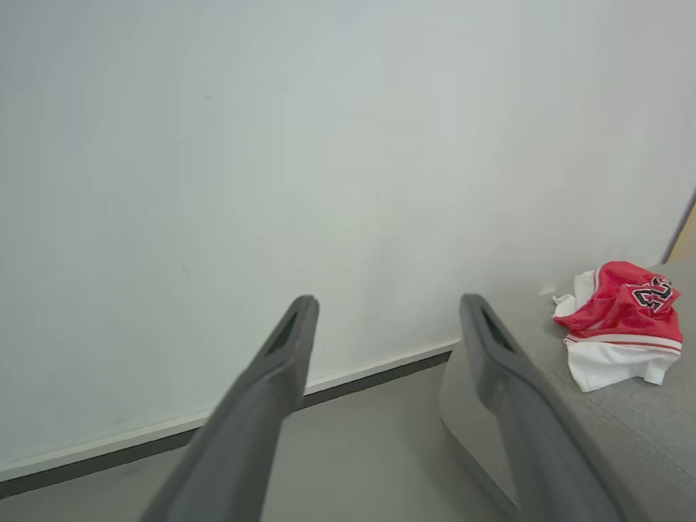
- Am I right that point (307,85) is closer to the camera than point (586,396), or not?
= No.
- Am I right that point (258,19) is closer to the camera than point (237,199), or not?
= Yes.
- Am I right that point (647,412) is closer to the camera than point (647,109), or not?
= Yes.
- What distance separates point (647,109) from point (237,199) in cm?
= 110.8
- Camera distance of point (270,35) in cm?
= 48.5
